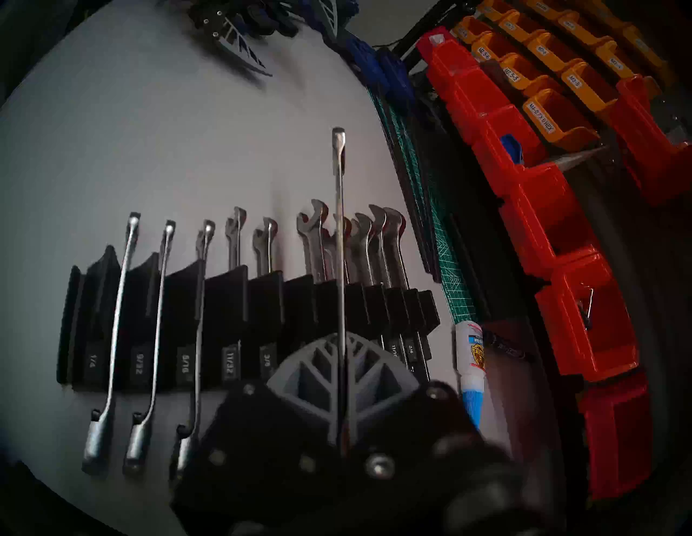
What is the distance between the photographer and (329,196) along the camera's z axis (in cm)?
24.6

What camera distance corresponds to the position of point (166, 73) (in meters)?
0.188

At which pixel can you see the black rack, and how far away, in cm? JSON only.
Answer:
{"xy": [224, 300], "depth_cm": 12.0}

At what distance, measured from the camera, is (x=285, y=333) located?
13.6 centimetres

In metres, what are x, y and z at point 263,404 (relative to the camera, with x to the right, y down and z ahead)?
(-0.020, 0.035, 0.064)

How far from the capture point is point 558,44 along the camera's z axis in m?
0.326

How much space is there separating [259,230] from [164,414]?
119mm

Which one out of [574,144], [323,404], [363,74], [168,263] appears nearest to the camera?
[323,404]

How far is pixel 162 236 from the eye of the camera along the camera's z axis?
0.460ft

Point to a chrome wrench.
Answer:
(338, 224)

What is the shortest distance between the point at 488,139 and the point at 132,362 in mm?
377

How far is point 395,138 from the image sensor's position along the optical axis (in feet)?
1.278

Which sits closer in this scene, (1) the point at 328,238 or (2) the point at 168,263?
(2) the point at 168,263

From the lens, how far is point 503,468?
0.144 feet

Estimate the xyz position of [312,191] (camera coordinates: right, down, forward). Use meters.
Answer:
(-0.026, -0.067, 0.235)

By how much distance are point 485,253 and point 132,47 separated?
517 millimetres

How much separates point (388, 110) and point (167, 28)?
334 mm

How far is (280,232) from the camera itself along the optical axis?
194mm

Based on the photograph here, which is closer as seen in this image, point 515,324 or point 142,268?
point 142,268
